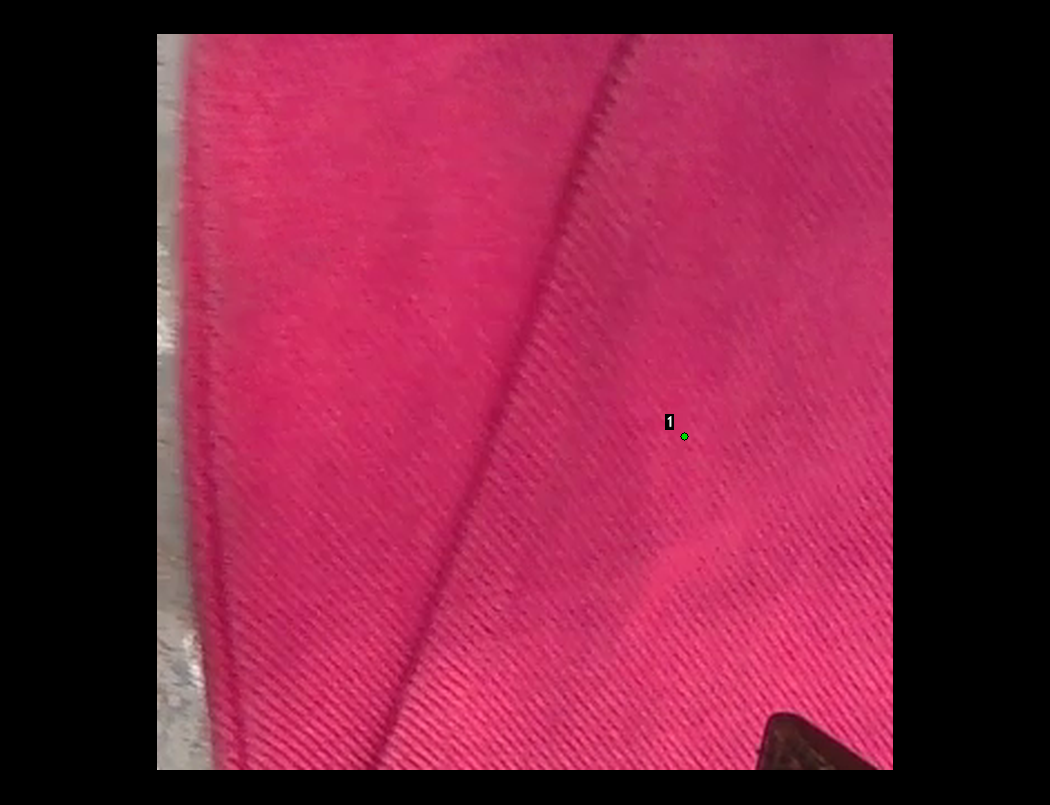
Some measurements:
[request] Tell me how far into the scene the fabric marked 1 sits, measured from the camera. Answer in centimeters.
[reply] 11.8 cm
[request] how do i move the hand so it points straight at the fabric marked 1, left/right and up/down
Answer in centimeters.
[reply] right: 3.2 cm; up: 2.3 cm
